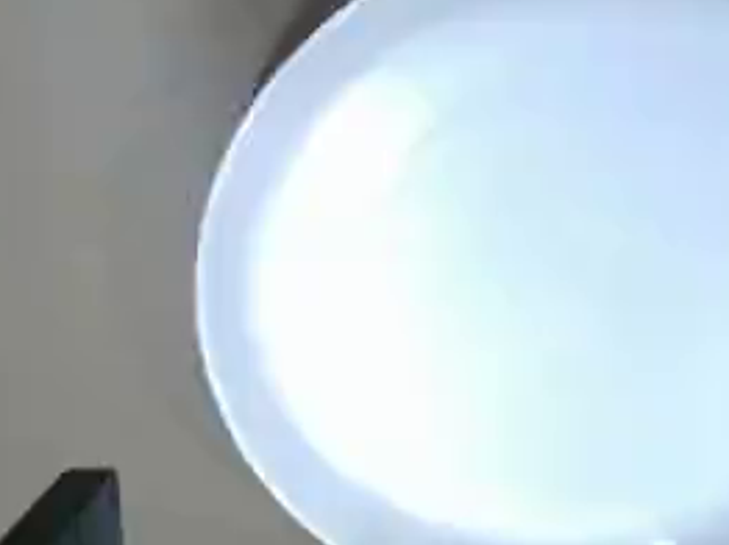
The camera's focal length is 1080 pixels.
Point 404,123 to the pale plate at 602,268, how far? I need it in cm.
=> ~6.1 cm
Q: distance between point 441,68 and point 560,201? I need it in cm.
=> The distance is about 4.4 cm.
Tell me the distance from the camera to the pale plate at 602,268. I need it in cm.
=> I'd estimate 26.3 cm.
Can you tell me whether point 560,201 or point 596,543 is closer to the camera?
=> Point 560,201 is in front.
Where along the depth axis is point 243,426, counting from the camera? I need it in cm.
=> That's 27.8 cm.
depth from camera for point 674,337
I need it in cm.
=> About 27.1 cm.
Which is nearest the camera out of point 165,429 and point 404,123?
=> Closer: point 404,123
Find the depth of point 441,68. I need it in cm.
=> 24.2 cm or so.
